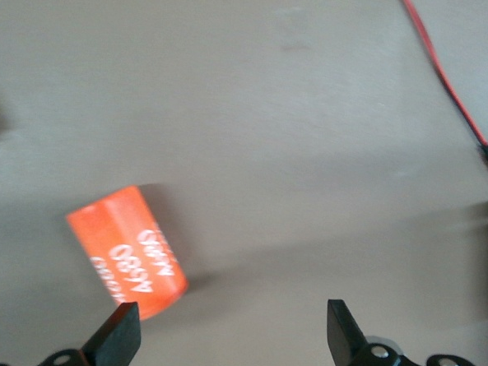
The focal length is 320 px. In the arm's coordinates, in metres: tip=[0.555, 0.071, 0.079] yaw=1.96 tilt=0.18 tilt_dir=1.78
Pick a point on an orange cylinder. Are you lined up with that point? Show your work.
Orange cylinder: pixel (116, 229)
Where the gripper would land: (221, 252)
Gap right in the image ≈ -0.067 m
Gap up in the image ≈ 0.034 m
Image right, in the arm's axes = (cos(yaw), sin(yaw)) = (cos(1.96), sin(1.96)) = (-0.379, 0.925)
Image up, in the arm's axes = (-sin(yaw), cos(yaw)) = (-0.925, -0.379)
Move = gap right · image right + gap up · image up = -0.067 · (-0.379, 0.925) + 0.034 · (-0.925, -0.379) = (-0.006, -0.075) m
Target = tip + move = (0.555, 0.071) + (-0.006, -0.075) = (0.549, -0.004) m
Length of the move = √((-0.006)² + (-0.075)²) = 0.075 m
Lined up (within 0.02 m)? 0.075 ≥ 0.02, so no
